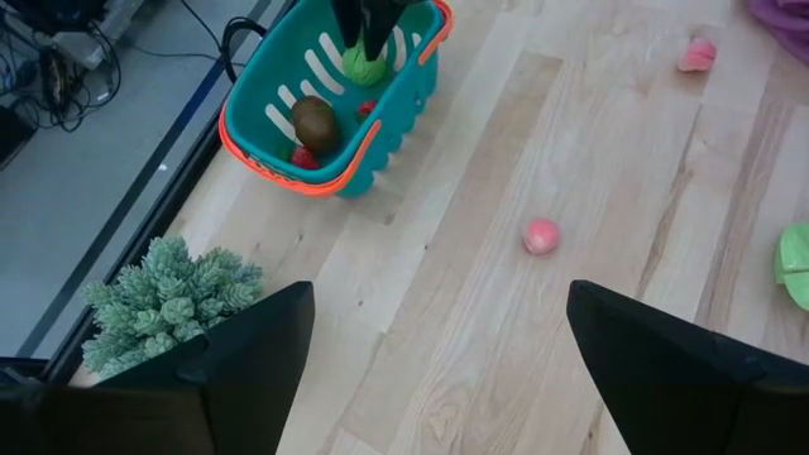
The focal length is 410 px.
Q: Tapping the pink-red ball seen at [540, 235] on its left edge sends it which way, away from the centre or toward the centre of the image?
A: Away from the centre
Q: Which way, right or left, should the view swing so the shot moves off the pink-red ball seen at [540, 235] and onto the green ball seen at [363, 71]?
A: Left
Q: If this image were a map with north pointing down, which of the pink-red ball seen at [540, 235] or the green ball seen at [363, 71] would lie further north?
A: The pink-red ball
